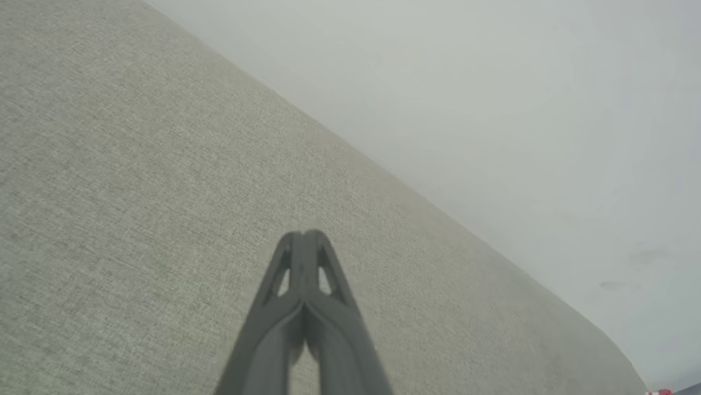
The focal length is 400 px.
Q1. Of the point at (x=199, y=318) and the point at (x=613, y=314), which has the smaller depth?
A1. the point at (x=199, y=318)

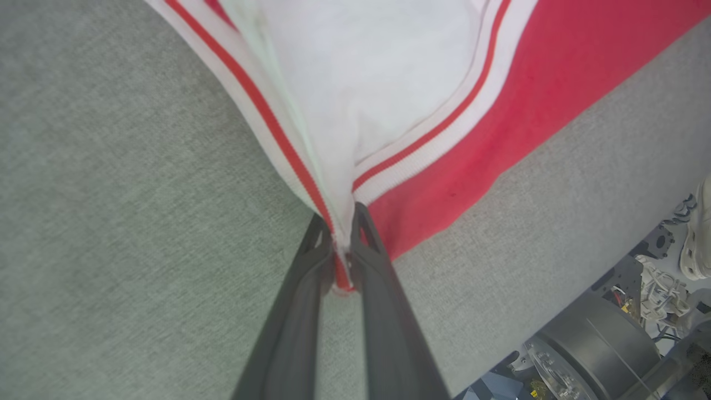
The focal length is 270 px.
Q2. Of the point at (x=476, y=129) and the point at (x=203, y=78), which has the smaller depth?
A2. the point at (x=203, y=78)

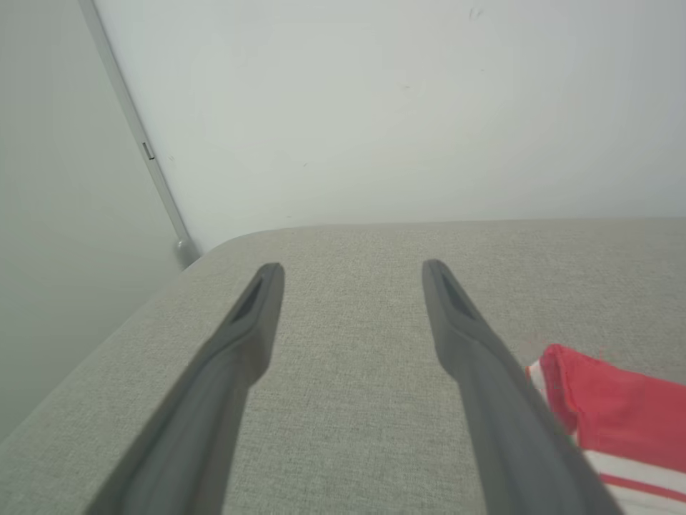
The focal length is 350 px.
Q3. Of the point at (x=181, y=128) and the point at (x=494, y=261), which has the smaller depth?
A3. the point at (x=494, y=261)

